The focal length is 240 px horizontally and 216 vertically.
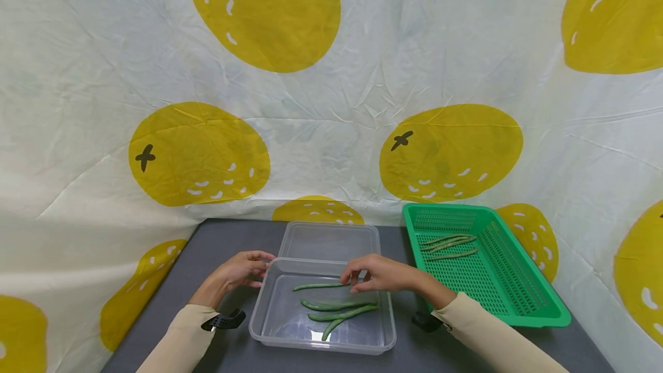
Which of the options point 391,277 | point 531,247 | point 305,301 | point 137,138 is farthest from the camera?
point 531,247

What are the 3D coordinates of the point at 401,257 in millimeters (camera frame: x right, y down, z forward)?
(215, 227, 688)

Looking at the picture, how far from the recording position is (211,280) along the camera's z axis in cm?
47.1

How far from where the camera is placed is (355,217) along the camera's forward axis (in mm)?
774

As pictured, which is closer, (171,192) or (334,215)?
(171,192)

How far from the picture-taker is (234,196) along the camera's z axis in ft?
2.365

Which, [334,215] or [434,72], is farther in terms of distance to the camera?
[334,215]

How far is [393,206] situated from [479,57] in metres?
0.440

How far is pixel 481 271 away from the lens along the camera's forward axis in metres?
0.644

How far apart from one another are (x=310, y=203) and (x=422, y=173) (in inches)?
13.23

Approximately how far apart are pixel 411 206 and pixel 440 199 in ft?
0.310

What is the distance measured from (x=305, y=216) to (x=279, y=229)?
95 mm

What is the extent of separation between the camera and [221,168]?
0.661 metres

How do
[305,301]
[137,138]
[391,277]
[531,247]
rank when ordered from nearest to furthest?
[391,277] < [137,138] < [305,301] < [531,247]

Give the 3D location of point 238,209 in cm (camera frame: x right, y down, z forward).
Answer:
(-27.4, 8.3, 75.8)

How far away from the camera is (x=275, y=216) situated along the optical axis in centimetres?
79.4

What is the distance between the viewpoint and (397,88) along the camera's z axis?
0.503 meters

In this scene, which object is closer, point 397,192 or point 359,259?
point 359,259

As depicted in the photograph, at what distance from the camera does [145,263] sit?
0.546m

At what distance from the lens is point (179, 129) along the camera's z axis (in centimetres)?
55.6

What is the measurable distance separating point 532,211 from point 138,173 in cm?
97.7

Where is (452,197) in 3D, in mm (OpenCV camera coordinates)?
(367, 37, 701)

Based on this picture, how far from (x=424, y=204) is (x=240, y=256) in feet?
1.686
